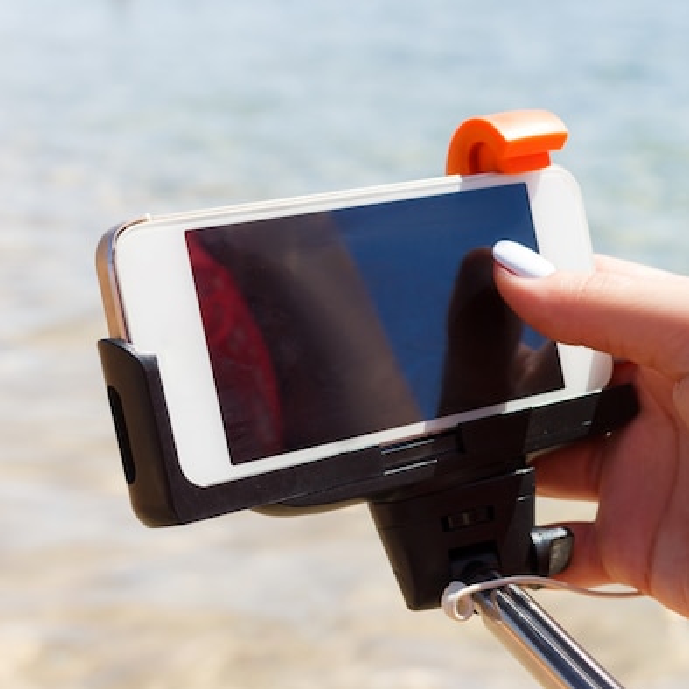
The actual length of the white smartphone near (343, 317) is close to 0.119 metres.
The width across the white smartphone near (343, 317) works out to 0.062 metres.
The Euclidean distance from the black phone holder near (397, 481) to the orange clamp near (506, 142) measures 0.092 metres.
The distance between the camera and the black phone holder near (397, 481) comes out to 0.476 metres.
The image puts the white smartphone near (343, 317) at a depth of 0.478 metres.
